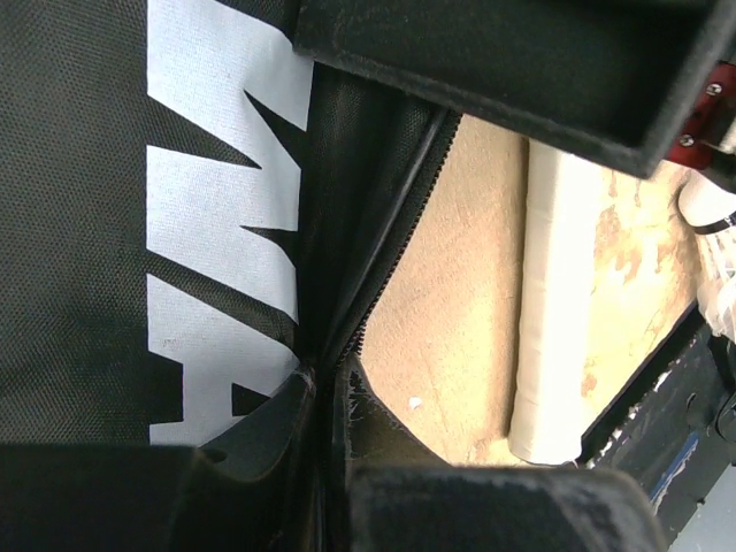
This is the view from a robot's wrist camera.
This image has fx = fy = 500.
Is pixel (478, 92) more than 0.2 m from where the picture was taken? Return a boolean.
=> false
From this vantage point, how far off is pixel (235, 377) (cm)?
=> Maybe 14.9 cm.
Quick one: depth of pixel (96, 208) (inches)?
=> That's 4.8 in.
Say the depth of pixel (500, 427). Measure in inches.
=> About 8.8 in.
